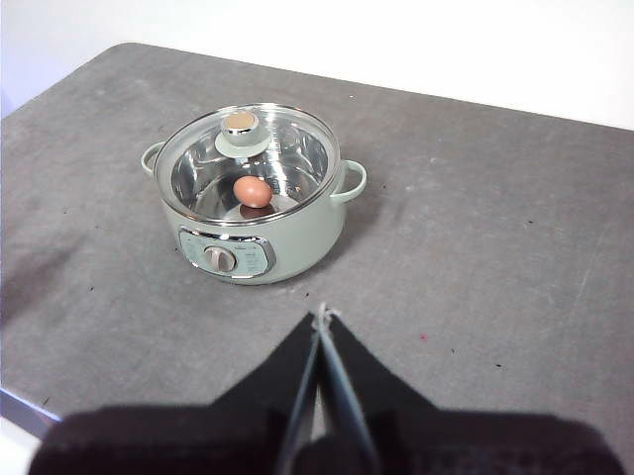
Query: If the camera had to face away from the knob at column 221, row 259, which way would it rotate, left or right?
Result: right
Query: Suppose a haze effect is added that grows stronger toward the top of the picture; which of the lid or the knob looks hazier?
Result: the lid
